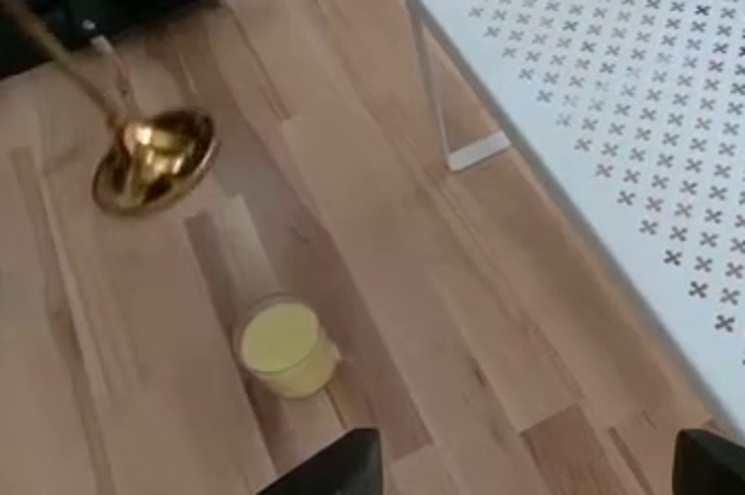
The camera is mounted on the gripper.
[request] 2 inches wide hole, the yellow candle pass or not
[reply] no
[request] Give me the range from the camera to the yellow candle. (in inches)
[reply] 15.7 inches
